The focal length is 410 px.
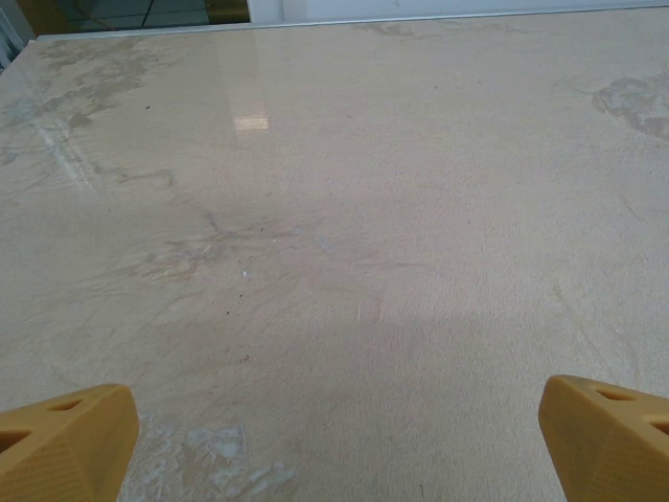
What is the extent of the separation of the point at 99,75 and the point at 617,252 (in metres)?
0.380

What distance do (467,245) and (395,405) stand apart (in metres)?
0.090

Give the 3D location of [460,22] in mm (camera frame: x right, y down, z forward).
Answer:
(117, -203, 363)

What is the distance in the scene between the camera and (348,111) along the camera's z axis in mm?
282

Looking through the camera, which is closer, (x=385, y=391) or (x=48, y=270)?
(x=385, y=391)

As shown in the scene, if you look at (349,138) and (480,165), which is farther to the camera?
(349,138)

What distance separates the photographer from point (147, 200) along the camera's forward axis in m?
0.234

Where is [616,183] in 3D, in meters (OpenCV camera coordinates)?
(0.162, -0.037, 0.229)

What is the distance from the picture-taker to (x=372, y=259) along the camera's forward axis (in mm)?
201

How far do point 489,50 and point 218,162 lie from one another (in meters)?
0.239

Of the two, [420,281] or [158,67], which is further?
[158,67]

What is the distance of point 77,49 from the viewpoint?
35.8 cm

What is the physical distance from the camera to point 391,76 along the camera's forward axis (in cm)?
30.8

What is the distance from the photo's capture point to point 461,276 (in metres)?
0.193

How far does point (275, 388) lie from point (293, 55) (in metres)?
0.276

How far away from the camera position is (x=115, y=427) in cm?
8.7

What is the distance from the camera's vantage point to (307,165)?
24.7 cm
